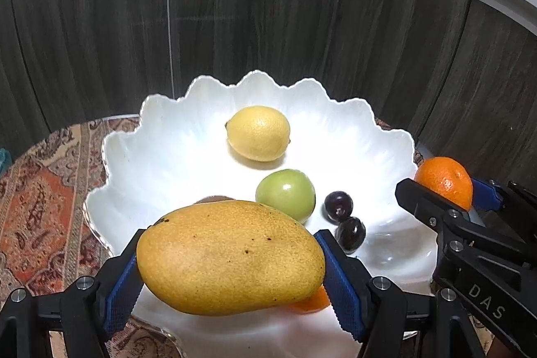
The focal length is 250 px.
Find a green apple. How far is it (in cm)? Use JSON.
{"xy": [286, 194], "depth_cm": 18.2}
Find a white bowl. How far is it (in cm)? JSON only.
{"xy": [162, 166], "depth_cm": 22.1}
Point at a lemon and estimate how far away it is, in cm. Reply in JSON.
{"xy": [259, 138], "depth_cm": 22.5}
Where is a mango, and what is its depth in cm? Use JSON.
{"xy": [230, 259], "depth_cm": 8.3}
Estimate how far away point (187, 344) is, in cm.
10.1
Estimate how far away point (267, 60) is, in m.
0.642
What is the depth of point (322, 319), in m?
0.147
